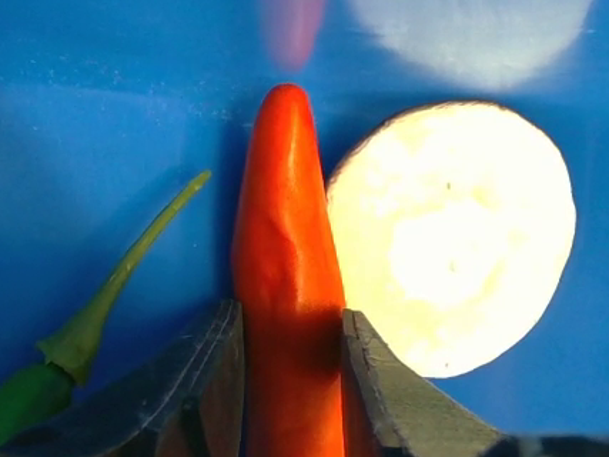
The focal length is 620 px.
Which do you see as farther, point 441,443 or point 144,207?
point 144,207

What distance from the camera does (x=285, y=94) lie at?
0.135 m

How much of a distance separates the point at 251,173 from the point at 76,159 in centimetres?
3.6

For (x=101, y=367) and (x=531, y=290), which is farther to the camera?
(x=531, y=290)

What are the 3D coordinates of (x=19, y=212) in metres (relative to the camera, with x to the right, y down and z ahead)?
(-0.051, -0.003, 0.111)

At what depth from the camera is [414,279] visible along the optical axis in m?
0.166

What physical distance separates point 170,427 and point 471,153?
105 mm

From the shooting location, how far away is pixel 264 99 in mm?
139

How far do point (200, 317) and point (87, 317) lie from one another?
0.023 m

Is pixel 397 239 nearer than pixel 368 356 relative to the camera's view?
No

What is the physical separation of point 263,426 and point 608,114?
0.391ft

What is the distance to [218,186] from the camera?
0.464 ft

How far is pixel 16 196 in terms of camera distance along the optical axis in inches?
4.34

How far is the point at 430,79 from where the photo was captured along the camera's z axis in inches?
5.42

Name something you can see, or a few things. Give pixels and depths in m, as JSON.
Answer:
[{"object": "orange carrot", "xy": [283, 214], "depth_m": 0.132}]

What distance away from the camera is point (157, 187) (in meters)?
0.130

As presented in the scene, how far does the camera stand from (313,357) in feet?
0.439

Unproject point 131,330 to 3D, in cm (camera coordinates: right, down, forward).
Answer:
(-3.7, 2.2, 13.1)
